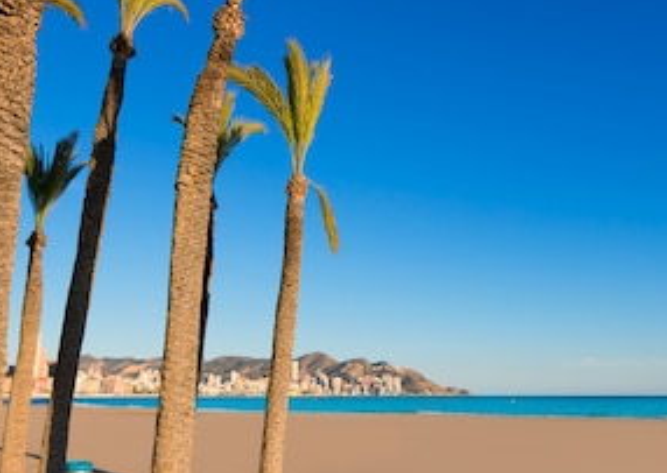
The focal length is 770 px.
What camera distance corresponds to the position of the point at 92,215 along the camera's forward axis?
15.2 metres

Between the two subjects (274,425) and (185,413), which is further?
(274,425)

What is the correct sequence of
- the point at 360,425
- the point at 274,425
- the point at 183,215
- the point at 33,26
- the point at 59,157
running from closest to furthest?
the point at 33,26, the point at 183,215, the point at 274,425, the point at 59,157, the point at 360,425

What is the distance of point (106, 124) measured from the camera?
15255 mm

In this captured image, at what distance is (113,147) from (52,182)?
571cm

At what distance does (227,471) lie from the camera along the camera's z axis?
2438 centimetres

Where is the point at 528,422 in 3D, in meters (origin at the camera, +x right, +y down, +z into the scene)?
(13.80, 13.09, 53.13)

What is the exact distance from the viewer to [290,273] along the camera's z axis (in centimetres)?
1613

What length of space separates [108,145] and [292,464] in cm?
1485

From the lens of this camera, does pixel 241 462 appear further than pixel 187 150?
Yes

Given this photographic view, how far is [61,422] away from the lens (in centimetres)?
1503

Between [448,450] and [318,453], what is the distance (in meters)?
5.32

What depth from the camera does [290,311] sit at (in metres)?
16.0

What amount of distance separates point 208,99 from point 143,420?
161 ft

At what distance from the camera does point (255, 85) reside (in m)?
16.2

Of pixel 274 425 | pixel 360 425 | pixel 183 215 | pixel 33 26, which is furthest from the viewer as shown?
pixel 360 425

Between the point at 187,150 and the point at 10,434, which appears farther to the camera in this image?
the point at 10,434

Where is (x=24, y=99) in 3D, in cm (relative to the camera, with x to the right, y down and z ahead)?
(-334, -154, 906)

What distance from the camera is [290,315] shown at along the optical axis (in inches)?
630

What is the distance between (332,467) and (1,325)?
18.1 metres

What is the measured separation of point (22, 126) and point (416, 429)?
1565 inches

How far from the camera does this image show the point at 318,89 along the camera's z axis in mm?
16238

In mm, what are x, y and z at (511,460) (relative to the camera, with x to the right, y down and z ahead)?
(6428, 7960, 27099)
